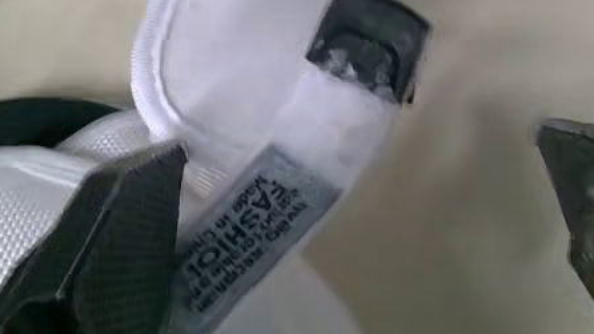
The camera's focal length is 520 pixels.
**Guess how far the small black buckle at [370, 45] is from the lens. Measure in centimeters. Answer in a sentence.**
The distance from the camera to the small black buckle at [370, 45] is 8.9 cm.

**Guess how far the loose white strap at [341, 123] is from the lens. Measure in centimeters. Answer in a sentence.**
The distance from the camera to the loose white strap at [341, 123] is 8.6 cm.

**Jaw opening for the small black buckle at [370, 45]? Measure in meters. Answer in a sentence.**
To grasp the small black buckle at [370, 45], the gripper must open about 0.018 m.

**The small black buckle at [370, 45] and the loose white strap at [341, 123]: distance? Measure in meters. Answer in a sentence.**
Going straight from the small black buckle at [370, 45] to the loose white strap at [341, 123] covers 0.014 m.

